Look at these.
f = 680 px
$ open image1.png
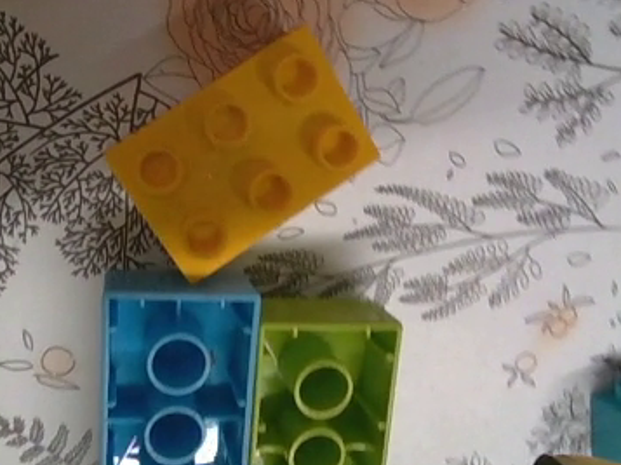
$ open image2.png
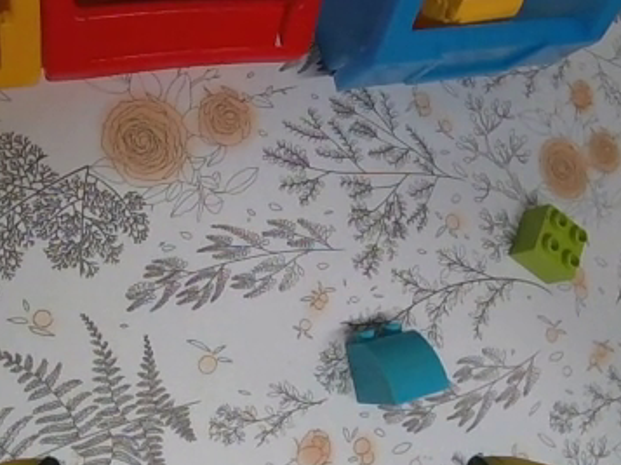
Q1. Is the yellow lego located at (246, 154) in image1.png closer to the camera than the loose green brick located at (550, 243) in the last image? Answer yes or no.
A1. yes

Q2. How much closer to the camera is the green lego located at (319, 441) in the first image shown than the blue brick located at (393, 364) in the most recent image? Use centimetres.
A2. 15.2 centimetres

